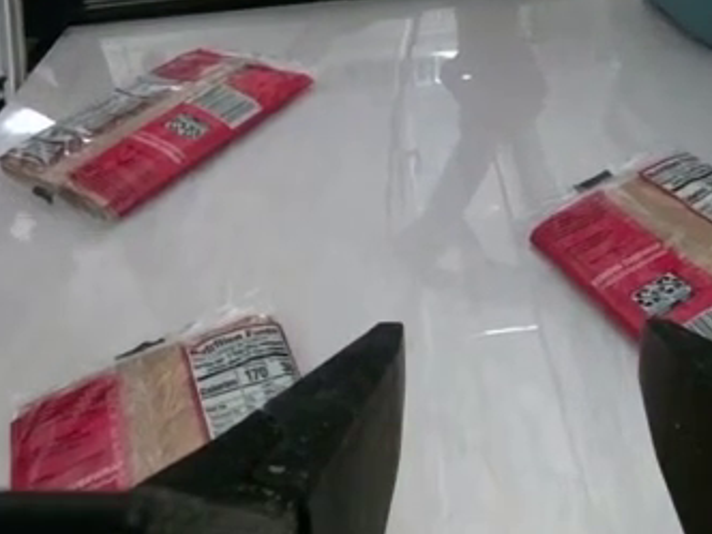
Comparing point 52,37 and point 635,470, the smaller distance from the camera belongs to point 635,470.
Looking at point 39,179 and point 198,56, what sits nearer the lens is point 39,179.
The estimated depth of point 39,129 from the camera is 18.4 in.
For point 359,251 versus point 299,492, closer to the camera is point 299,492.
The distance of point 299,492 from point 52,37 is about 23.8 in.
